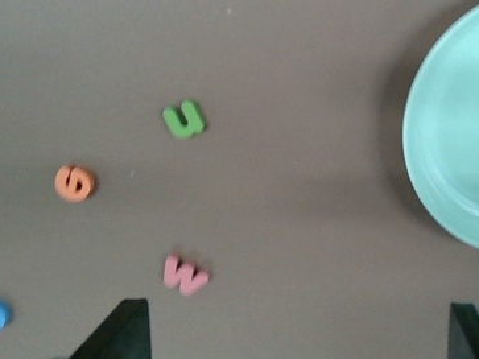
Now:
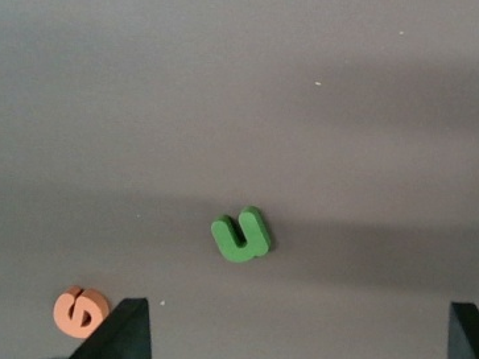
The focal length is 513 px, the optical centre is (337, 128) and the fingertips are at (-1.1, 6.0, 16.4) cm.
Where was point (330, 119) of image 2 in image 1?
[239, 35]
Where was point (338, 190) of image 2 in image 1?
[249, 83]
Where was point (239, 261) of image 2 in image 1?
[184, 137]
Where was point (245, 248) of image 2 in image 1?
[187, 127]
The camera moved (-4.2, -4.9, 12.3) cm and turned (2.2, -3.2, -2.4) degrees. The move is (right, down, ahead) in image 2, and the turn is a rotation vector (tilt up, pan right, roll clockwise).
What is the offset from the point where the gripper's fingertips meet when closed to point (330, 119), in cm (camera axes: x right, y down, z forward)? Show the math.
Same point in image 1: (239, 35)
Lens distortion: small
With the camera's turn undone = (239, 35) rotated by (-2.2, 3.2, 2.4) degrees = (272, 53)
Shift in y = 53 − 119 = -66 px
Pixels from centre = 53 − 128 = -75 px
Depth = (focal length × move down − pixels from centre × move ahead) ÷ shift = (513 × (-4.9) − (-75) × 12.3) ÷ (-66) = (-2513.7 − (-922.5)) ÷ (-66) = -1591.2 ÷ (-66) = 24.1 cm
Right of the camera = (x − centre x) × depth ÷ focal length = (330 − 337) × 24.1 ÷ 513 = -0.3 cm
Down from the camera = (y − centre y) × depth ÷ focal length = (119 − 128) × 24.1 ÷ 513 = -0.4 cm
Offset = (right, down, depth) − fingertips = (-0.3, -0.4, 24.1) − (-1.1, 6.0, 16.4) = (0.8, -6.4, 7.7) cm
Between the fingers? no
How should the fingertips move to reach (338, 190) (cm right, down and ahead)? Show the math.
Same point in image 1: (249, 83)
Lens distortion: small
With the camera's turn undone = (249, 83) rotated by (-2.2, 3.2, 2.4) degrees = (280, 100)
Shift in y = 100 − 190 = -90 px
Pixels from centre = 100 − 128 = -28 px
Depth = (focal length × move down − pixels from centre × move ahead) ÷ shift = (513 × (-4.9) − (-28) × 12.3) ÷ (-90) = (-2513.7 − (-344.4)) ÷ (-90) = -2169.3 ÷ (-90) = 24.1 cm
Right of the camera = (x − centre x) × depth ÷ focal length = (338 − 337) × 24.1 ÷ 513 = 0.0 cm
Down from the camera = (y − centre y) × depth ÷ focal length = (190 − 128) × 24.1 ÷ 513 = 2.9 cm
Offset = (right, down, depth) − fingertips = (0.0, 2.9, 24.1) − (-1.1, 6.0, 16.4) = (1.1, -3.1, 7.7) cm
Between the fingers? no
